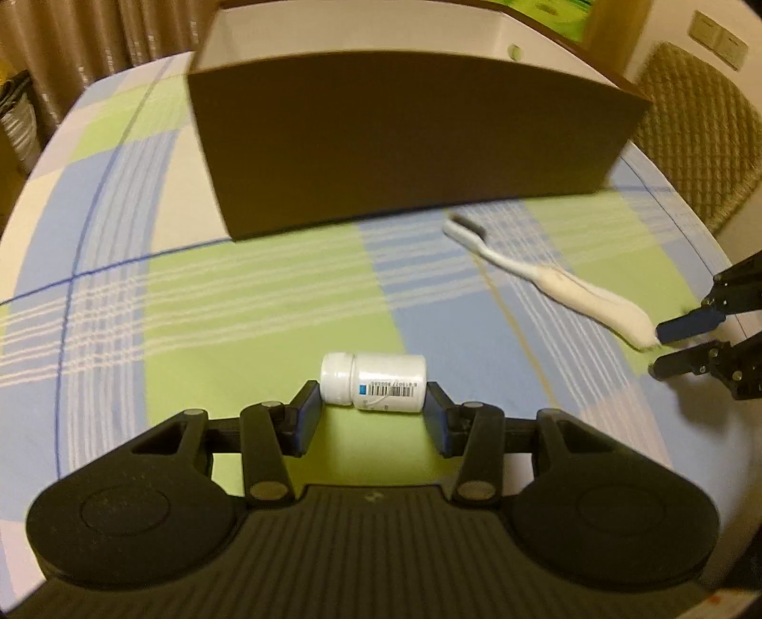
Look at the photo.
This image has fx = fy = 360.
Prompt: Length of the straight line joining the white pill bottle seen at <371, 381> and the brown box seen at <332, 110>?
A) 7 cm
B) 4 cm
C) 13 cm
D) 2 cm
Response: C

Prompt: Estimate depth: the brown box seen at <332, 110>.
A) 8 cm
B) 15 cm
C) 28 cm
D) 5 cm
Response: B

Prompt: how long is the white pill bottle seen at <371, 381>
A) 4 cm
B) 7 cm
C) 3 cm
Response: A

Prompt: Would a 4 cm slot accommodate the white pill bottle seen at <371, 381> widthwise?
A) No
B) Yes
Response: B

